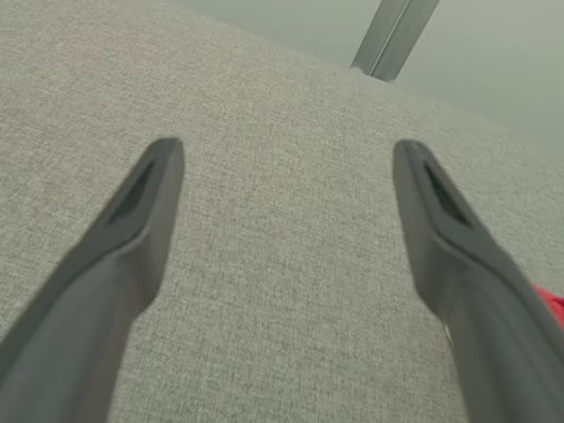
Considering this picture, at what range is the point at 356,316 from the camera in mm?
249

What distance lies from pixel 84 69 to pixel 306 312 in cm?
19.9

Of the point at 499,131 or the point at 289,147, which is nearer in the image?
the point at 289,147

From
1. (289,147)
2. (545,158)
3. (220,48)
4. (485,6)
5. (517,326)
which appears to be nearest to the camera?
(517,326)

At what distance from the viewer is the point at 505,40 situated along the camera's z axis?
2.362 ft

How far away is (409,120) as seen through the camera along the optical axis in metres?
0.406

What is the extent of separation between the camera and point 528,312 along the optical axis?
7.1 cm

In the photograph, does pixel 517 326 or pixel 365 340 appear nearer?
pixel 517 326

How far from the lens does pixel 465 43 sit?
72.9cm

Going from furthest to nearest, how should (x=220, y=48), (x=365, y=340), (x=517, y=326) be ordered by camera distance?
(x=220, y=48)
(x=365, y=340)
(x=517, y=326)

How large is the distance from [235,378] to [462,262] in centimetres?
14.9

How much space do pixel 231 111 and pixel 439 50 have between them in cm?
52.0

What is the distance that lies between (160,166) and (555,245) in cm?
31.4

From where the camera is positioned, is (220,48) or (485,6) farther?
(485,6)

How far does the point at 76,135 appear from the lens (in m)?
0.267

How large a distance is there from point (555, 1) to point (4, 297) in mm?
744

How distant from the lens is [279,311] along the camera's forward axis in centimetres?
23.6

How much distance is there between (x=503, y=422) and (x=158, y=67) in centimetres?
31.7

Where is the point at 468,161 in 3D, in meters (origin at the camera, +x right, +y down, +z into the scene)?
(0.137, -0.037, 0.386)

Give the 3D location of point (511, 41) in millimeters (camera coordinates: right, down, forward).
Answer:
(327, -241, 719)

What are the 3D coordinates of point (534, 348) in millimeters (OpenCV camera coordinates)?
(31, 17, 68)

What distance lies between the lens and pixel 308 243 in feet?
0.881

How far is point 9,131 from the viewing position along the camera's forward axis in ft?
0.837
